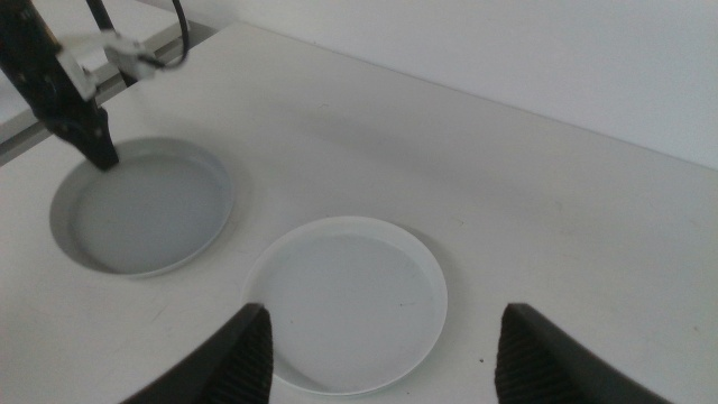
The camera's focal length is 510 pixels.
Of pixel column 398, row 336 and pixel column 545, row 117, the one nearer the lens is pixel column 398, row 336.
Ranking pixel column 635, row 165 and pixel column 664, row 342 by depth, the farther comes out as pixel column 635, row 165.
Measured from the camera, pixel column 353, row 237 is 52 cm away.
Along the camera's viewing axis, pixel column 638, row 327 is 44 cm out.
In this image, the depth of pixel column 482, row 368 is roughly 42 cm.
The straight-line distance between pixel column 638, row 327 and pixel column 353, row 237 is 27 cm.
